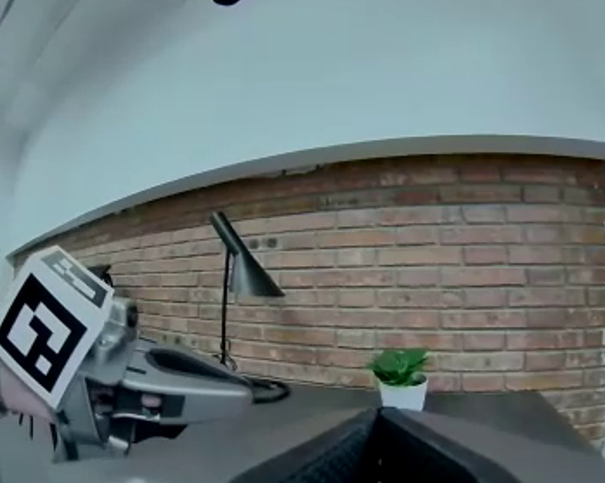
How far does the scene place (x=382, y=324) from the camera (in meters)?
0.686

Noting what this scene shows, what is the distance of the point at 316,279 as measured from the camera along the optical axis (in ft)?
2.627

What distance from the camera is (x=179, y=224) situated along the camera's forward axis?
3.682ft

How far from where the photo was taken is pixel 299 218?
2.828 ft

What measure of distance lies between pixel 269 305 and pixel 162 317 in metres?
0.571

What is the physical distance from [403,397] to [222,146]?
891mm

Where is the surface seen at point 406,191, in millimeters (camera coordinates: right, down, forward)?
(295, -154, 720)

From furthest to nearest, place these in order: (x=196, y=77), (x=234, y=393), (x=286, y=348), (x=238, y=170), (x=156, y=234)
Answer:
(x=156, y=234) > (x=196, y=77) > (x=238, y=170) > (x=286, y=348) > (x=234, y=393)

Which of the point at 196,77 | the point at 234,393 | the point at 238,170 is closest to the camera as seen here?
the point at 234,393

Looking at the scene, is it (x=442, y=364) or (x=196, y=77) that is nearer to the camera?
(x=442, y=364)

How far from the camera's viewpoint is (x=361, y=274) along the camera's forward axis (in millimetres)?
739

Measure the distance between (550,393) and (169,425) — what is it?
85.7cm

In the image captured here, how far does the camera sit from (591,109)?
392 millimetres

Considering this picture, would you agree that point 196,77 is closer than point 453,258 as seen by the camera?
No

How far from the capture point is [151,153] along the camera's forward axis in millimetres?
1076

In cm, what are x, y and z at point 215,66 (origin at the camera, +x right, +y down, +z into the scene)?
(-37.1, -69.0, 98.9)

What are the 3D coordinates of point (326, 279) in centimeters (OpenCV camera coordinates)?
(7.0, 11.4, 78.5)

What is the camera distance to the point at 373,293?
28.06 inches

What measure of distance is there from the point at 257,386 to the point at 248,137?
2.487 ft

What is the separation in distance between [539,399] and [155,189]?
148.2 cm

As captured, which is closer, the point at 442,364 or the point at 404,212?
the point at 442,364

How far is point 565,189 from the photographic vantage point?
505 millimetres

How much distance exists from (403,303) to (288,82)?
768mm
